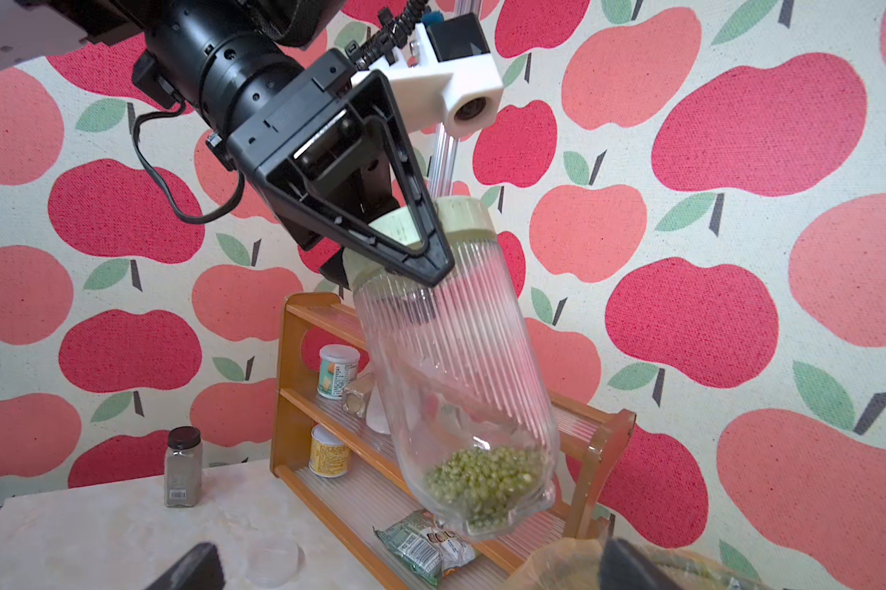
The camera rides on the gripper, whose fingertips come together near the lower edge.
<question>Operator check: the mung beans seen at (486, 482) left or right of TCP?</question>
<answer>right</answer>
<question>What is the distance between the camera and the mung beans seen at (486, 482)? Report lengths in mm. Digits only.</question>
<answer>168</answer>
